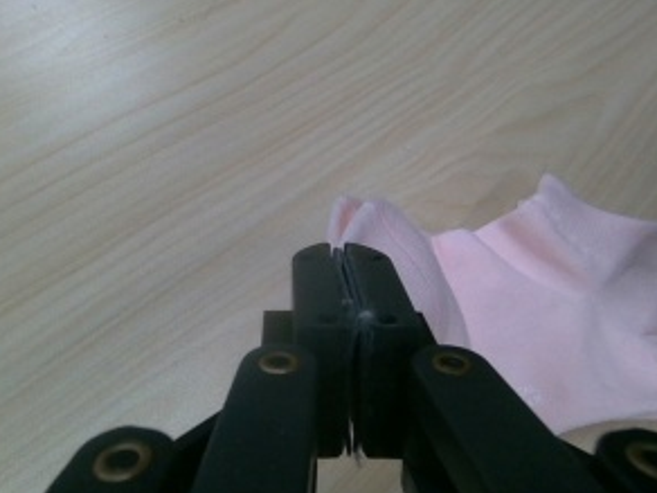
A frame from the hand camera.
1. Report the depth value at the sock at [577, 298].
about 196 mm
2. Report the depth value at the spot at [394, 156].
about 222 mm
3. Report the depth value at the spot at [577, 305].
about 195 mm
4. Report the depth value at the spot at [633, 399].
about 184 mm
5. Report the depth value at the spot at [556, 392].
about 182 mm
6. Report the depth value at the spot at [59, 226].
about 180 mm
